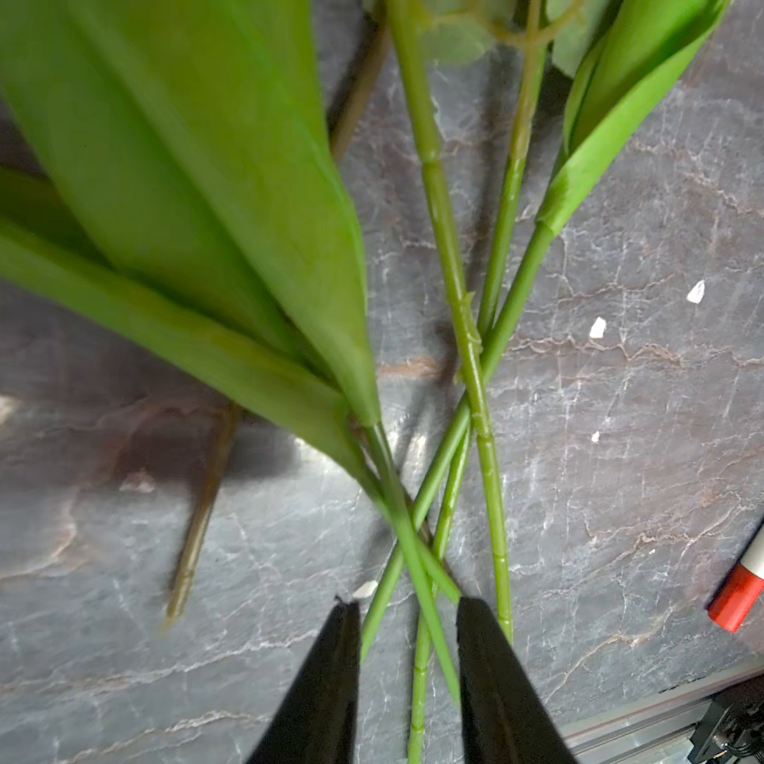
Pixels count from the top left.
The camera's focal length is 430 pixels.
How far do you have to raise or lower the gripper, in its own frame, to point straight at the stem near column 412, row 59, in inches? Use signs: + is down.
-4.1
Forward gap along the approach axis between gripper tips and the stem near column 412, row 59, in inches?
1.7
